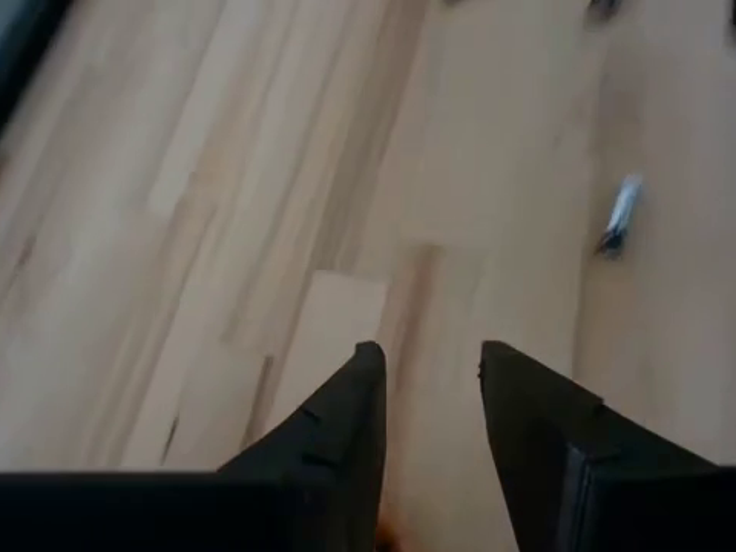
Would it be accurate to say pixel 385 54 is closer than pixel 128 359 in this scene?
No

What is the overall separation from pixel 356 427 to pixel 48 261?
0.305m

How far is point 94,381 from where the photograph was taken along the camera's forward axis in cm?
27.0

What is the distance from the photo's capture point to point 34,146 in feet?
1.113

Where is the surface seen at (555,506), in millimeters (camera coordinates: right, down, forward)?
(26, 32, 68)

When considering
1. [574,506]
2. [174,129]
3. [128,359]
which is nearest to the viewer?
[574,506]

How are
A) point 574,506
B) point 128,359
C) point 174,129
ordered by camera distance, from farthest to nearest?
point 174,129 → point 128,359 → point 574,506

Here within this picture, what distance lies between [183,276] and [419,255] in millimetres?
133

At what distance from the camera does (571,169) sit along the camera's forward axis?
26.1 cm

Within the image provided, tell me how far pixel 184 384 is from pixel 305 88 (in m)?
0.191

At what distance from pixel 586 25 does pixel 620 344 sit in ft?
0.633

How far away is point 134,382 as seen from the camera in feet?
0.869

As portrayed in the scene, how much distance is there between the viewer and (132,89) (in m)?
0.341

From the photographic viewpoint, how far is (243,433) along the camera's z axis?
9.63 inches

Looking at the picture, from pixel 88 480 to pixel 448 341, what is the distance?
0.215 metres

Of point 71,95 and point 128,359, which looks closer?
point 128,359

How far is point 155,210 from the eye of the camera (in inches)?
11.88

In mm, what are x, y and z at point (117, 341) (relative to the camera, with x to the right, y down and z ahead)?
(-138, 36, 275)

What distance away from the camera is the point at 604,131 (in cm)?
26.6

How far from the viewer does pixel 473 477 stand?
21.9 centimetres

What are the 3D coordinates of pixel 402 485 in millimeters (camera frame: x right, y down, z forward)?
(16, 95, 223)

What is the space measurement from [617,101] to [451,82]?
0.093 meters

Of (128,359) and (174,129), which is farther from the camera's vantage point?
(174,129)
